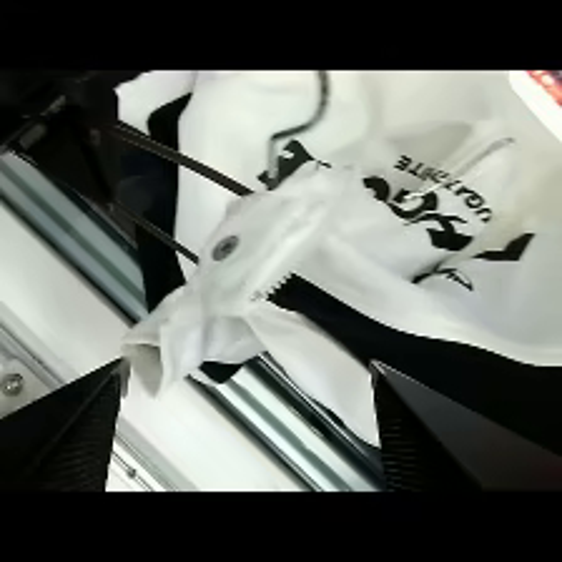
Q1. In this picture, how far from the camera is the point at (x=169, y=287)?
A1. Judging by eye, the point at (x=169, y=287) is 495 mm from the camera.

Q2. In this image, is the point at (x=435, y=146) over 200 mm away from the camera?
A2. yes

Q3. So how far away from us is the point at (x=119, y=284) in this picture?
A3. Measured from the camera, the point at (x=119, y=284) is 508 mm away.

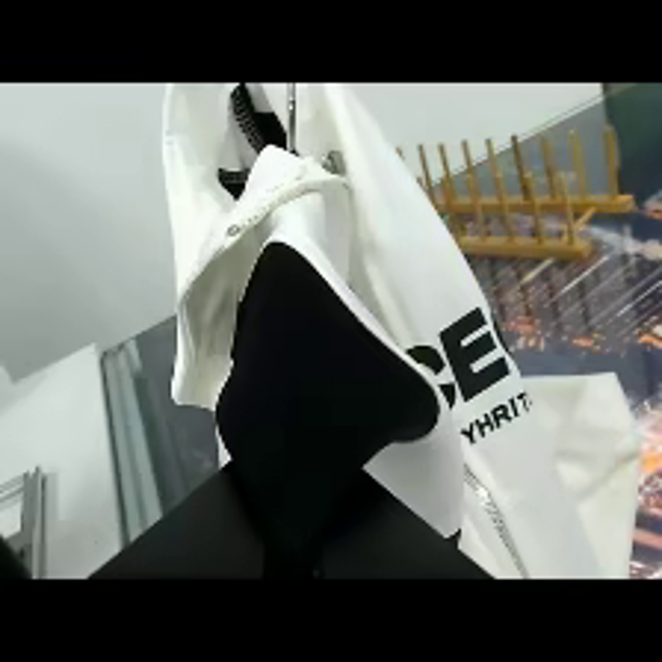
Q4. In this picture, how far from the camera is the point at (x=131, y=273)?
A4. Judging by eye, the point at (x=131, y=273) is 1044 mm from the camera.

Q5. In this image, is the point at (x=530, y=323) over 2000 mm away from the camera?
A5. no

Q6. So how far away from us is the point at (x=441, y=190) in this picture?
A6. Measured from the camera, the point at (x=441, y=190) is 1070 mm away.

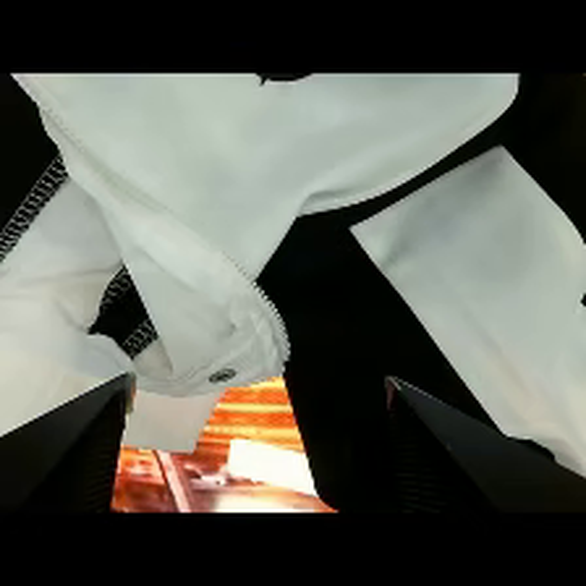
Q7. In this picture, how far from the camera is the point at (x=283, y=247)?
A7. Judging by eye, the point at (x=283, y=247) is 248 mm from the camera.

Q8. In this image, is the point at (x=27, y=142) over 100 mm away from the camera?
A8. yes

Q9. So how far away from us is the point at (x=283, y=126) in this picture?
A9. Measured from the camera, the point at (x=283, y=126) is 229 mm away.

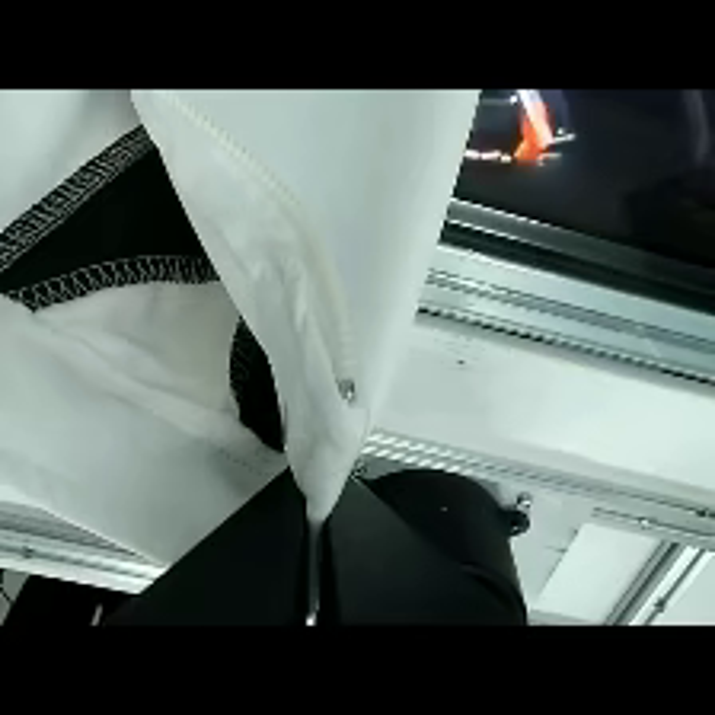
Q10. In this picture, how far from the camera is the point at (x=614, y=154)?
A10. Judging by eye, the point at (x=614, y=154) is 344 mm from the camera.

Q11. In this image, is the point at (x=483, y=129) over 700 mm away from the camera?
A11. no

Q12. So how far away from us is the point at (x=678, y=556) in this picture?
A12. Measured from the camera, the point at (x=678, y=556) is 482 mm away.

